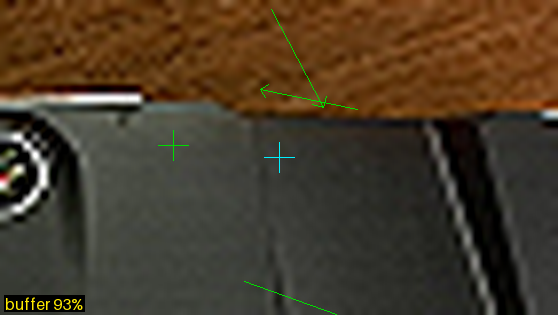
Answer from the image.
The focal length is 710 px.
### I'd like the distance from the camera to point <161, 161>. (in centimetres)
~46.2 cm

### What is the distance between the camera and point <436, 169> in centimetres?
~57.9 cm

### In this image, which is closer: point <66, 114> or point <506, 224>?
Point <66, 114>

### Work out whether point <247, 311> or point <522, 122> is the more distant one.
Point <522, 122>

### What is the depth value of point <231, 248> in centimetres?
~45.8 cm

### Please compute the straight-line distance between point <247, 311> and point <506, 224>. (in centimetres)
~22.2 cm

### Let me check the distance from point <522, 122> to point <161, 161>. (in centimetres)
~30.8 cm

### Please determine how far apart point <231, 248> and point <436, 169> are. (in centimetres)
~20.2 cm

